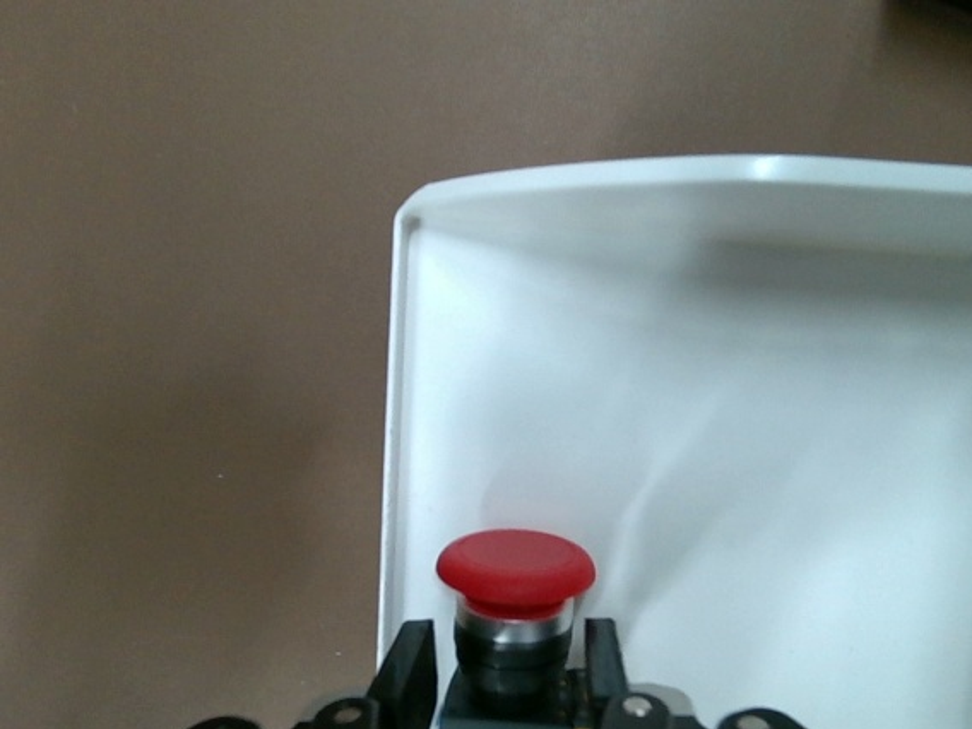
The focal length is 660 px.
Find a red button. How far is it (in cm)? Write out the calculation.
Location: (514, 574)
Edges: (438, 574), (596, 574)
Apparent size = 596 − 438 = 158 px
Actual size ≈ 3.6 cm
Depth = focal length × actual size ÷ apparent size = 660 × 3.6 ÷ 158 = 15.0 cm
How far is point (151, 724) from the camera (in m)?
0.355
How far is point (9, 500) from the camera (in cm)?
33.9
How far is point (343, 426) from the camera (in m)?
0.334
